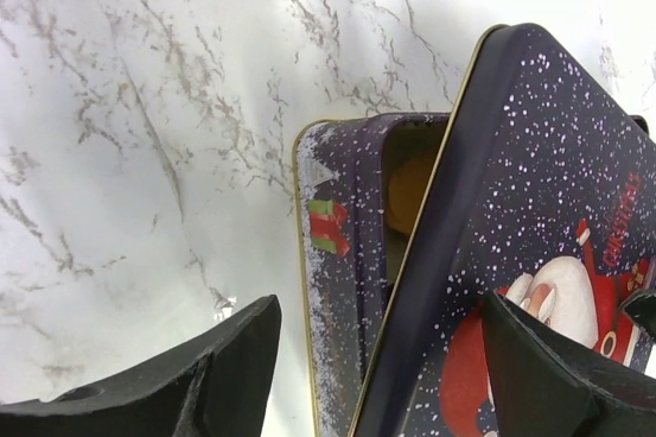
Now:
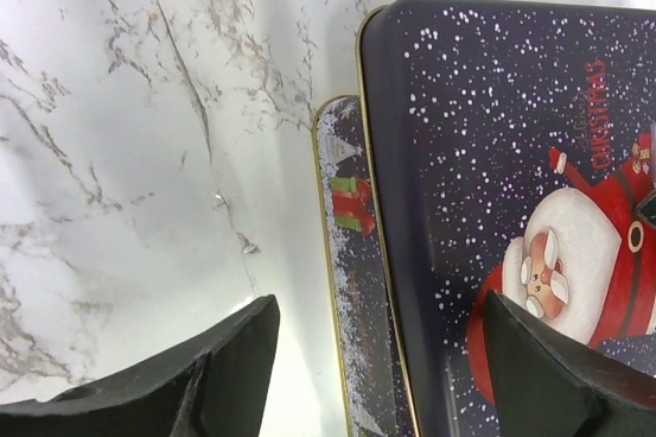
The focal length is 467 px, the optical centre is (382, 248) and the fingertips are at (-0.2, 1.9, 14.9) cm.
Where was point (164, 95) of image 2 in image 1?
[135, 161]
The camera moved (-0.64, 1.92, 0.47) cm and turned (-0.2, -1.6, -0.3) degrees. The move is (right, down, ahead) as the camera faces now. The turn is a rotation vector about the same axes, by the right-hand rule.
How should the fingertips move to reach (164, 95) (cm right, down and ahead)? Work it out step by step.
In image 1: (135, 161)
Lens distortion: small
With the camera's turn undone = (135, 161) rotated by (0.2, 1.6, 0.3) degrees = (152, 159)
Disparity in y = 159 − 95 = 64 px
Pixels from centre = 159 − 248 = -89 px
Depth = (focal length × move down − pixels from centre × move ahead) / disparity = (467 × 1.92 − (-89) × 0.47) / 64 = (896.64 − (-41.83)) / 64 = 938.47 / 64 = 14.7 cm
Right of the camera ≈ -7.0 cm
Down from the camera ≈ -4.9 cm
From the fingertips = (right, down, depth) − fingertips = (-7.0, -4.9, 14.7) − (-0.2, 1.9, 14.9) = (-6.8, -6.8, -0.2) cm
Between the fingers? no
